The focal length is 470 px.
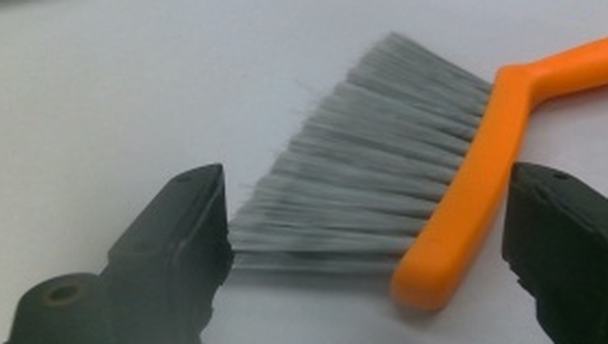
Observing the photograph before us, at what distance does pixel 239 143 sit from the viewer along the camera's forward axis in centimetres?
19.8

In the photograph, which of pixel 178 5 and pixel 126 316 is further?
pixel 178 5

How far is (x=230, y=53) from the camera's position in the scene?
24.9 centimetres

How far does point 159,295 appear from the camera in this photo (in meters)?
0.07

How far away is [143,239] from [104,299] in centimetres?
1.2

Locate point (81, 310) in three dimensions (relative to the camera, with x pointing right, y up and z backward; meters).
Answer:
(-0.029, -0.018, -0.063)

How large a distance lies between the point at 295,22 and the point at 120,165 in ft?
0.43

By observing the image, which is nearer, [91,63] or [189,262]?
[189,262]

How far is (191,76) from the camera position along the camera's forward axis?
0.772ft

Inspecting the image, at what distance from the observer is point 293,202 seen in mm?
173

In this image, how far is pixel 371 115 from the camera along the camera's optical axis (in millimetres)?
205

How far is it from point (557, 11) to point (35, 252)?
0.28 m

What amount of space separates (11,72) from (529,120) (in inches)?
10.10

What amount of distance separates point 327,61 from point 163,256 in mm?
183

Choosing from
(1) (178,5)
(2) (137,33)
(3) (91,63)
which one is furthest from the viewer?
(1) (178,5)

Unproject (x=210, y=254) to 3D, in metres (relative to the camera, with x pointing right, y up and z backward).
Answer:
(-0.016, -0.014, -0.083)

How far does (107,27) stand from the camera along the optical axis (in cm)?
27.9

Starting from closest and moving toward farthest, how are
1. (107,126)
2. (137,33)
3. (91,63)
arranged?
(107,126) < (91,63) < (137,33)

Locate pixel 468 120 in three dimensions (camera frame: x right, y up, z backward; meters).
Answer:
(0.070, 0.022, -0.196)

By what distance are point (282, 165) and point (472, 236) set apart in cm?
7.9

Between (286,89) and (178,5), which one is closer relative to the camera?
(286,89)

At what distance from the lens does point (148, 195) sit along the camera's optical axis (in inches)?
7.14

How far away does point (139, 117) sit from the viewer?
215mm
